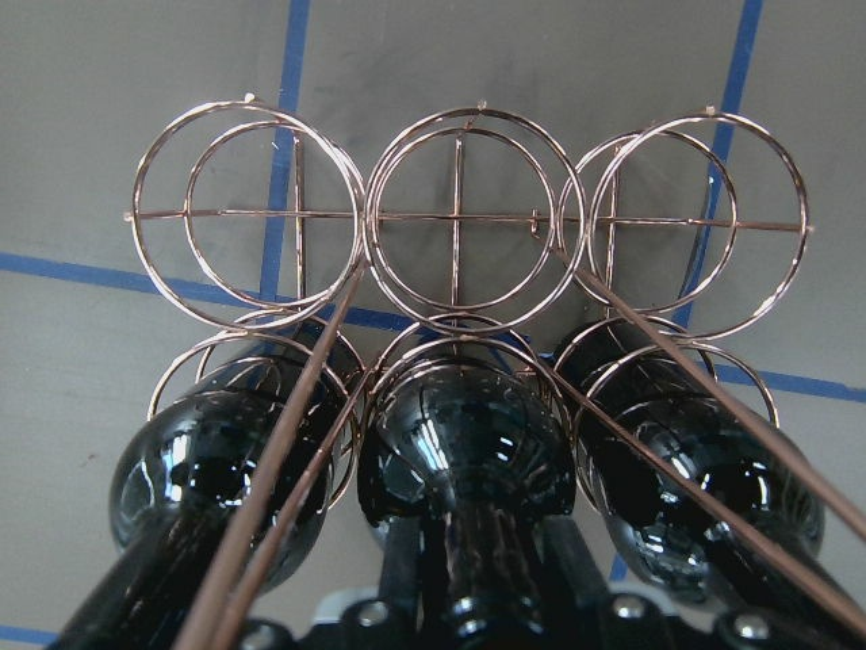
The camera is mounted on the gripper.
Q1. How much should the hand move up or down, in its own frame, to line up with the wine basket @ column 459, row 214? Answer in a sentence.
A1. Move the gripper 10.2 centimeters up.

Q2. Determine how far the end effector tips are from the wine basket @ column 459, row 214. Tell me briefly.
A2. Something like 22.5 centimeters.

